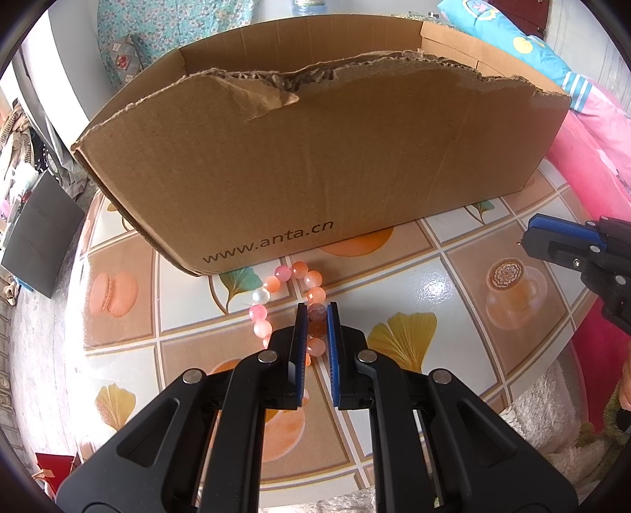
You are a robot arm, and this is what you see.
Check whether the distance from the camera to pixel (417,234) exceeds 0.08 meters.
yes

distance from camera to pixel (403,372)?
0.071 meters

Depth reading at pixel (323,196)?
0.112 meters

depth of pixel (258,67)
0.207 meters

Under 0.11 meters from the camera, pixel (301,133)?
yes

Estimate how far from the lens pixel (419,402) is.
0.061 meters

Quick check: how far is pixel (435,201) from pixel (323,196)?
0.081 meters

